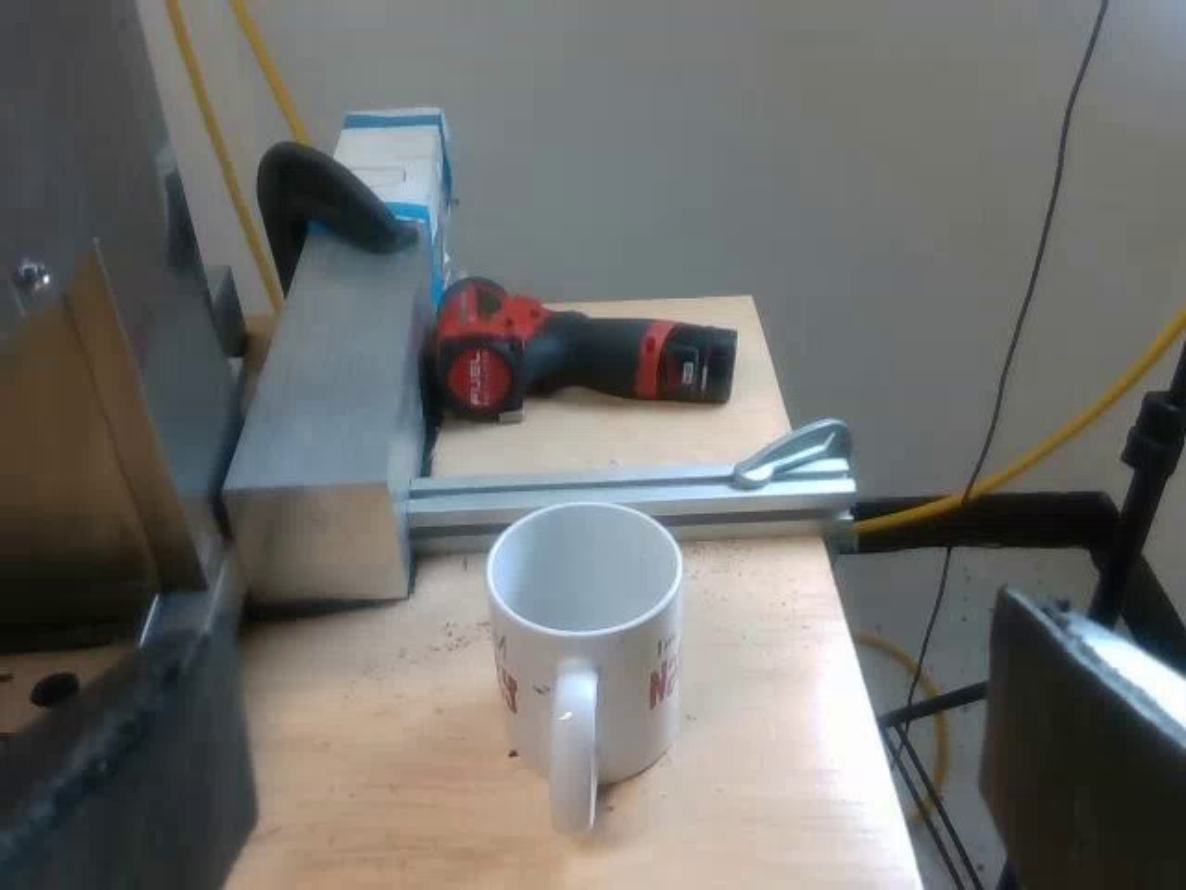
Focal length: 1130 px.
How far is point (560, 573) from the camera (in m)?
0.51
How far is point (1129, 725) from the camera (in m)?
0.08
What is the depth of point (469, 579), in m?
0.60
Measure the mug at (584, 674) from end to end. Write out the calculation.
True size ~ 13.8 cm
Opposite edges: (584, 503), (584, 831)
Apparent size = 831 - 503 = 328 px
